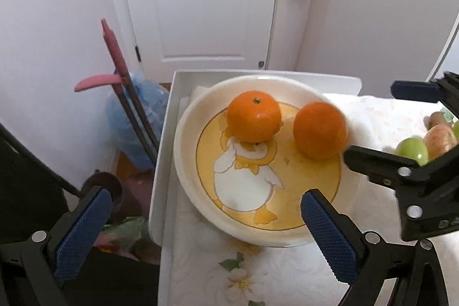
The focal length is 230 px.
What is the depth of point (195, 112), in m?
0.24
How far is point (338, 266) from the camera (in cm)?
6.3
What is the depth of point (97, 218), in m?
0.09
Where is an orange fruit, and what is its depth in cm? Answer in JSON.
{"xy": [254, 114], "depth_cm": 21.3}
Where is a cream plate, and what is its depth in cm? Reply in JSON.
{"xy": [248, 188], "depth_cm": 20.9}
